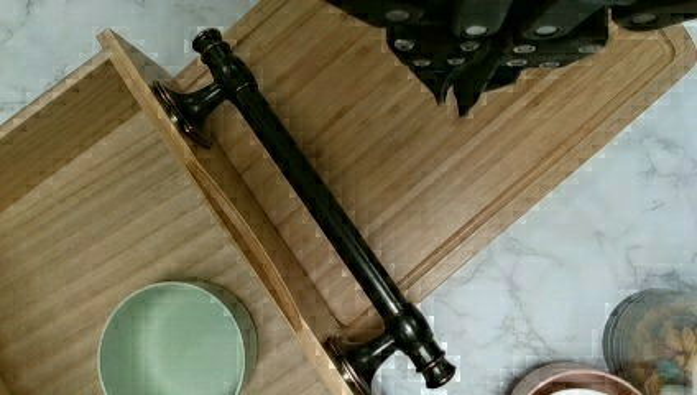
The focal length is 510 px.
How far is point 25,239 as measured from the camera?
1.490 ft

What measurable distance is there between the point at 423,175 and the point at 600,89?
16.9cm

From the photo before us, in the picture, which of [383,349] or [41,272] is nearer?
[383,349]

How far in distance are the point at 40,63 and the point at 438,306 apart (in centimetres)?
44.4

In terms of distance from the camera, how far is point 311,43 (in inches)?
18.24

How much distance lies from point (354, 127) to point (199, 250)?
172mm

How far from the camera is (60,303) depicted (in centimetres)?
44.5

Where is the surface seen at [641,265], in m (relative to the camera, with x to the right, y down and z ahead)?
(0.244, 0.063, 0.435)

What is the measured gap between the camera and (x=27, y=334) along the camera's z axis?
1.459ft

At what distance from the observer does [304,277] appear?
1.381 ft

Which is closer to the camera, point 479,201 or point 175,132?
point 175,132

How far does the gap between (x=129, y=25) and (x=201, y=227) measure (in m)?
0.21

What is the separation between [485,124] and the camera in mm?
442

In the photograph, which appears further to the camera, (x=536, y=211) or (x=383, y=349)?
(x=536, y=211)

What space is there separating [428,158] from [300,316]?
18.4 centimetres

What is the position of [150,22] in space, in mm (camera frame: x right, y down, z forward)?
(-197, -162, 487)

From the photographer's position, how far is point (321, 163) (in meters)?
0.45

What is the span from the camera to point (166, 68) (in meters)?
0.48

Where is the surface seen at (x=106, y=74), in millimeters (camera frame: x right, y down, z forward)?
(-190, -89, 386)

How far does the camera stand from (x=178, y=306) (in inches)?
16.70

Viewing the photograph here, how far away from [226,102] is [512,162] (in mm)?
259
